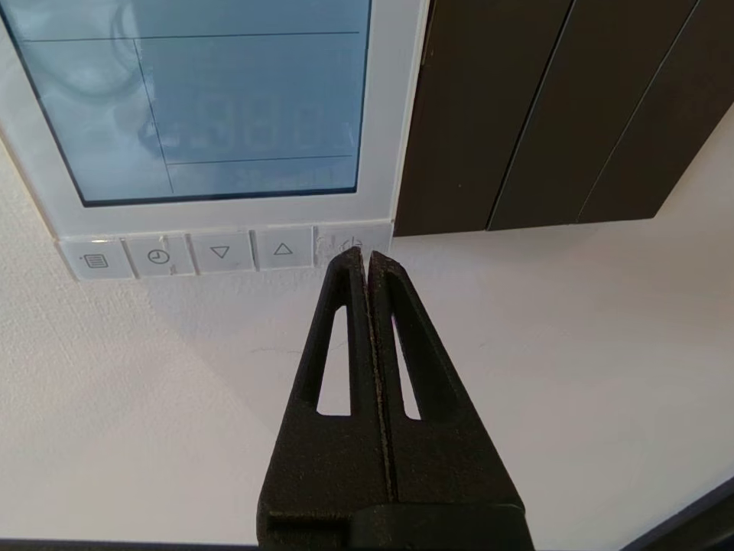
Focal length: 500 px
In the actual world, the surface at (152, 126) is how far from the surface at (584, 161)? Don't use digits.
Four inches.
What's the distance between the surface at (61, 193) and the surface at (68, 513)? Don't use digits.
Nine inches.
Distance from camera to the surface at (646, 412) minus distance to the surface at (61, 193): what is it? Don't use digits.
Seven inches.
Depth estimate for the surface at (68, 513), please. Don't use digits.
Ten inches.
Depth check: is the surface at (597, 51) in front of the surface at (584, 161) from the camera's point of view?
Yes.
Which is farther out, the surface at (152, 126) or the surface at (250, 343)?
The surface at (250, 343).
